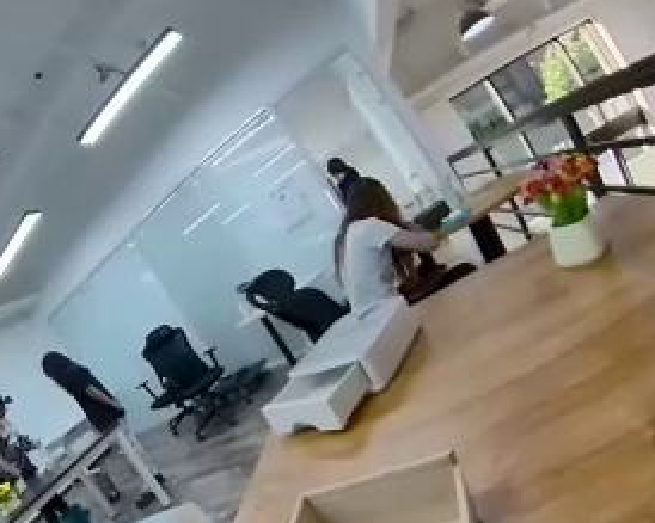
In the real scene, the box near (388, 519) and the surface at (96, 335) are separated by 4.76m, point to point.
In the comparison between the box near (388, 519) and the surface at (450, 225), the closer to the camera is the box near (388, 519).
The camera is separated from the surface at (233, 149) by 3.82m.
The distance from the camera to the surface at (331, 247) is 3.82m.
The distance from the camera to the surface at (218, 72) is 3.70m.
Measured from the camera, the surface at (15, 182) is 3.10m away.
A string stretched from the surface at (15, 182) to the surface at (233, 149) would measure 2.44m.
From the lens, the surface at (166, 142) is about 3.80m away.
